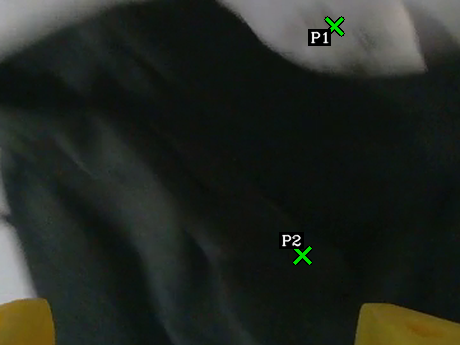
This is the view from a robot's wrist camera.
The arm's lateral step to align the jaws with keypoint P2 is 0.027 m to the right.
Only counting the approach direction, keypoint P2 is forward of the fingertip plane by 0.043 m.
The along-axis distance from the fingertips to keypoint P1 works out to 0.075 m.
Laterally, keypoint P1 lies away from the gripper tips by 0.037 m to the right.
